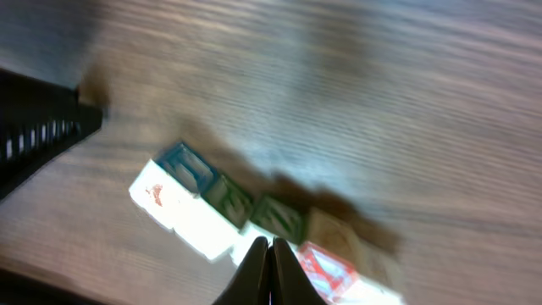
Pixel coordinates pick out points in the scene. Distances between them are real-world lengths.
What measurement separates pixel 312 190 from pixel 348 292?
0.186 feet

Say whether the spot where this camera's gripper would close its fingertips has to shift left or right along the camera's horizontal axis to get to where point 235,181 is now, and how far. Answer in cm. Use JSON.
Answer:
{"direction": "left", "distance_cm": 2.0}

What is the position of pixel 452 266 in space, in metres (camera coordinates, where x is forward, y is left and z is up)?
(0.161, -0.109, -0.068)

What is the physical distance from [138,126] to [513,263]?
23.0 cm

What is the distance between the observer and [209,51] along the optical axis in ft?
0.453

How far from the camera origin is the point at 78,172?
0.642 ft

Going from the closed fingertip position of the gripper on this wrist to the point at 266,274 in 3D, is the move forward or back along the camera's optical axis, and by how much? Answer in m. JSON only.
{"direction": "back", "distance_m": 0.023}

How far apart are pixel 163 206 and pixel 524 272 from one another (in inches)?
8.02

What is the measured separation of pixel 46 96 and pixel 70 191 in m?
0.105

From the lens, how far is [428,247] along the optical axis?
0.522 feet

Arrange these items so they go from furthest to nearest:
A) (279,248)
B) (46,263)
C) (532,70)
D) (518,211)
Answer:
(46,263) > (518,211) > (532,70) > (279,248)

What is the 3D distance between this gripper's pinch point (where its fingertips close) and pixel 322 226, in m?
0.065

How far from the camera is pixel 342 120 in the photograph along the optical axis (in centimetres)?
13.8

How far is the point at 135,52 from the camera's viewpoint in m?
0.147

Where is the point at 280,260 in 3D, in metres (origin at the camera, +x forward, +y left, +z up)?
(0.073, -0.003, -0.029)

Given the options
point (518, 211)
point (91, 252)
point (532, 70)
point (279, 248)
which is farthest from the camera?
point (91, 252)

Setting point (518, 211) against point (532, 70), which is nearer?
point (532, 70)

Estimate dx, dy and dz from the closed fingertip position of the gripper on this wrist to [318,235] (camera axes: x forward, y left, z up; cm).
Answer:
(5.0, -2.7, -1.0)

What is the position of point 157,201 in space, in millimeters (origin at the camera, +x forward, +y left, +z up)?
(148, 60, -27)

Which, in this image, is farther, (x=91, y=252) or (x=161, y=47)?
(x=91, y=252)

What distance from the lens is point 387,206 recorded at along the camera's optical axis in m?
0.153

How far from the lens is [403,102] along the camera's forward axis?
0.128 metres

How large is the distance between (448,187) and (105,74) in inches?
7.80

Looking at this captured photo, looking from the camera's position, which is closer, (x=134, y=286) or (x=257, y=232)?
(x=257, y=232)

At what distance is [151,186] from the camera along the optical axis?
0.145 m

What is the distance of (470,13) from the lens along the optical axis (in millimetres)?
109

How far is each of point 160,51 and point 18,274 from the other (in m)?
0.298
